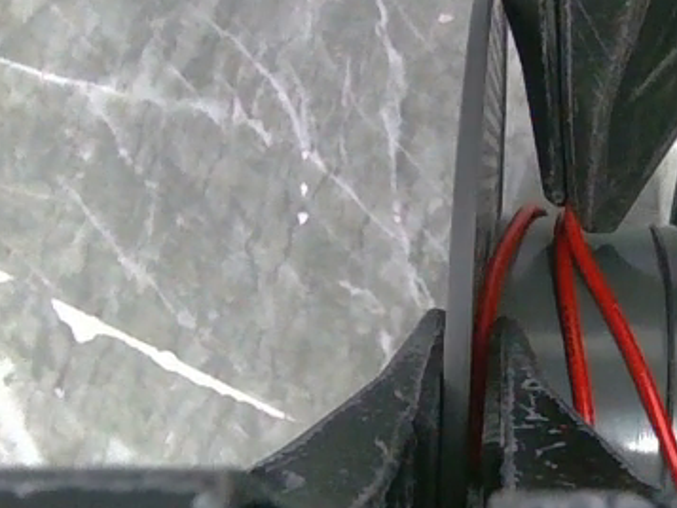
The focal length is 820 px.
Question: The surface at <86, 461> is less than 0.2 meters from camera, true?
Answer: nope

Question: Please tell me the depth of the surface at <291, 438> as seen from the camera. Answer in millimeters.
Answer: The camera is 314 millimeters from the surface at <291, 438>.

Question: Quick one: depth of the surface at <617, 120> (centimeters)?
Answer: I'd say 14.6 centimeters.

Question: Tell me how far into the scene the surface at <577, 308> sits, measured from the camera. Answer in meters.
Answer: Somewhere near 0.165 meters.

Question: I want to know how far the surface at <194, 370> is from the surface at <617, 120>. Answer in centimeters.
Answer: 21.6 centimeters or so.

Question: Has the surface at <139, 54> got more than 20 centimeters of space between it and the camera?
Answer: yep

